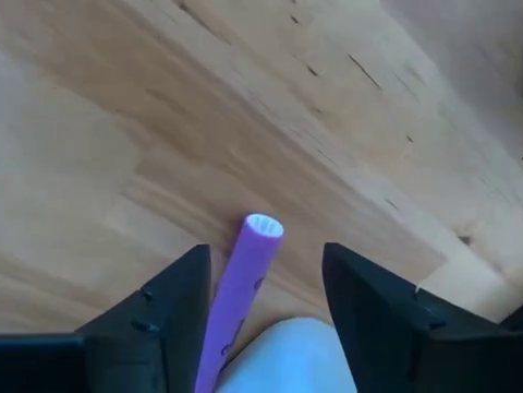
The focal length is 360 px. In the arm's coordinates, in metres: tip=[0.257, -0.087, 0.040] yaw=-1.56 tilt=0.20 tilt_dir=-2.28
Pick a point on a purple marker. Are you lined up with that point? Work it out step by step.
Purple marker: at (258, 241)
Spot straight below the gripper: (243, 184)
Offset right in the picture ≈ 0.004 m
Offset up in the picture ≈ -0.021 m
Picture right, in the arm's axes = (cos(yaw), sin(yaw)) = (cos(-1.56), sin(-1.56)) = (0.011, -1.000)
Picture up, in the arm's axes = (-sin(yaw), cos(yaw)) = (1.000, 0.011)
Move = offset right * picture right + offset up * picture up = 0.004 * (0.011, -1.000) + (-0.021) * (1.000, 0.011) = (-0.021, -0.004) m
Goal = tip + move = (0.257, -0.087) + (-0.021, -0.004) = (0.236, -0.091) m
Distance to move = sqrt((-0.021)^2 + (-0.004)^2) = 0.021 m
Lined up (within 0.02 m)? 0.021 >= 0.02, so no
